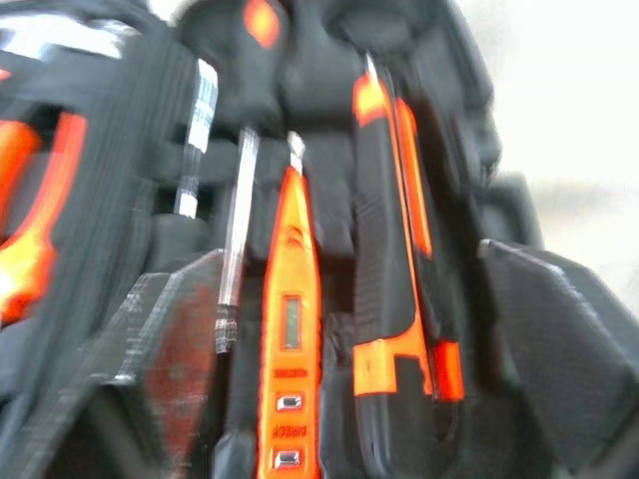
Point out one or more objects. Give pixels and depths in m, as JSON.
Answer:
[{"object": "thin orange tester screwdriver", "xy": [288, 338], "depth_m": 0.119}]

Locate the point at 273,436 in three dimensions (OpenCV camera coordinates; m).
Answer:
(-0.013, 0.054, 0.107)

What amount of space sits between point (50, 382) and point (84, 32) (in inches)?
7.10

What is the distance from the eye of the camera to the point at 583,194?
0.157 metres

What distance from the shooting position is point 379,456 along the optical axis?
9.2 cm

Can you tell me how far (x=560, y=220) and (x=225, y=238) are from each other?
12.9cm

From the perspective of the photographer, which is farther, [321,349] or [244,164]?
[244,164]

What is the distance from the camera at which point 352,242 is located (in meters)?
0.136

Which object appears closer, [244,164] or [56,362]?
[56,362]

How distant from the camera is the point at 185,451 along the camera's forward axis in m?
0.072

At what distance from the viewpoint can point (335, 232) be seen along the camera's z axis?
138 millimetres

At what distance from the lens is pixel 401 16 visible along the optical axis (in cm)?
19.9

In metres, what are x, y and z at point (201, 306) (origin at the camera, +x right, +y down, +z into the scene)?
(-0.025, 0.014, 0.083)

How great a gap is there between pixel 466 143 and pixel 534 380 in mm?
94

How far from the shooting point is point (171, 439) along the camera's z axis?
6.7cm

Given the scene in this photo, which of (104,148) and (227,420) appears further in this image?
(104,148)

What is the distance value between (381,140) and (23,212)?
0.458ft

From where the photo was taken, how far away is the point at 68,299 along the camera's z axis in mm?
123
